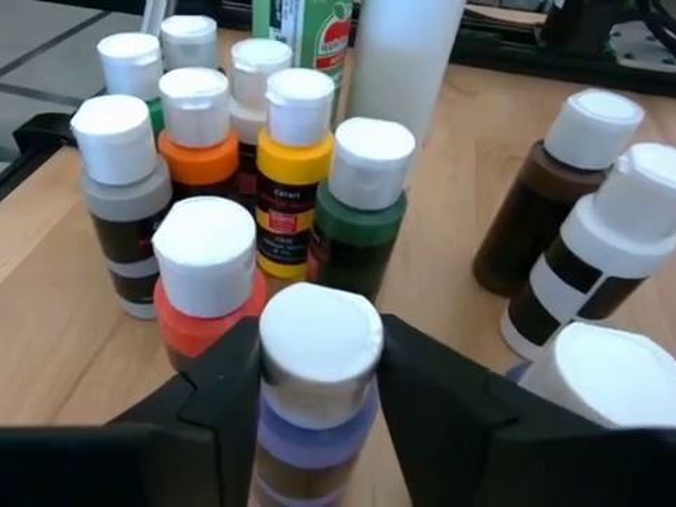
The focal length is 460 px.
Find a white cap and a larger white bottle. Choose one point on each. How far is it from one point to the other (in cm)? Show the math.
White cap: pixel (204, 238), depth ≈ 11.8 cm
Larger white bottle: pixel (407, 28), depth ≈ 21.5 cm
Difference across the image ≈ 13.1 cm
Depth difference = 21.5 - 11.8 = 9.7 cm
Total distance = sqrt(difference across the image^2 + depth difference^2) = sqrt(13.1^2 + 9.7^2) = 16.3 cm
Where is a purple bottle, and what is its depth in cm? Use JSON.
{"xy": [304, 457], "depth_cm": 10.7}
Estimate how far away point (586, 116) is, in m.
0.17
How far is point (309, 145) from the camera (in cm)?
18.6
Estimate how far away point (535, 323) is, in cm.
19.7
